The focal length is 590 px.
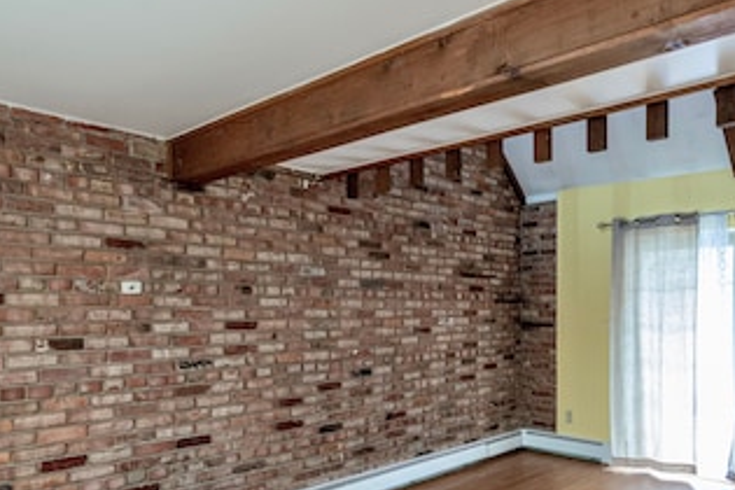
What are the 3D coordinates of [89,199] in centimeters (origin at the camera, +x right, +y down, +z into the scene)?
(-141, -21, 346)

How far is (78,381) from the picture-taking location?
130 inches

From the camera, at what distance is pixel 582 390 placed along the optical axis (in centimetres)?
529

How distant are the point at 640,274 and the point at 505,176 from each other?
5.54 ft

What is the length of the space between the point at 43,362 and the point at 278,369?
1.36 m

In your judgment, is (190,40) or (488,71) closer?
(488,71)

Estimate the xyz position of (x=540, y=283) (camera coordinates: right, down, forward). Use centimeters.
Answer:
(178, 40, 580)

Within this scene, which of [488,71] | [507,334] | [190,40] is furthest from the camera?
[507,334]

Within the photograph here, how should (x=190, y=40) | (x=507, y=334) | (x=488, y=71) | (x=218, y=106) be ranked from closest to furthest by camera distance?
(x=488, y=71), (x=190, y=40), (x=218, y=106), (x=507, y=334)

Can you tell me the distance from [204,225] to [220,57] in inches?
57.1

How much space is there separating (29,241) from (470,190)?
3.51 meters

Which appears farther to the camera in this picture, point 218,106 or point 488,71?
point 218,106

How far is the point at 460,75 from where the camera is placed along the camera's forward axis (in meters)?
2.20

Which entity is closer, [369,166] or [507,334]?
[369,166]

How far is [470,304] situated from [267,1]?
3811 mm

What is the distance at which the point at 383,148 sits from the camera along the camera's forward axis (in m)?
3.79

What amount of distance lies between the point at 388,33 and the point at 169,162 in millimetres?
1874

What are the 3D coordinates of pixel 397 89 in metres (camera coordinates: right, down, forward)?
(0.15, -0.60, 2.45)

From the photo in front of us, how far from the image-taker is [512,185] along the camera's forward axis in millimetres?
5911

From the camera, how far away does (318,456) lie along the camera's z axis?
165 inches

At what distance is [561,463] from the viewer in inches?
200

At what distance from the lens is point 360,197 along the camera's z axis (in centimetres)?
468

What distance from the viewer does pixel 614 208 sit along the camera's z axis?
5.19 meters
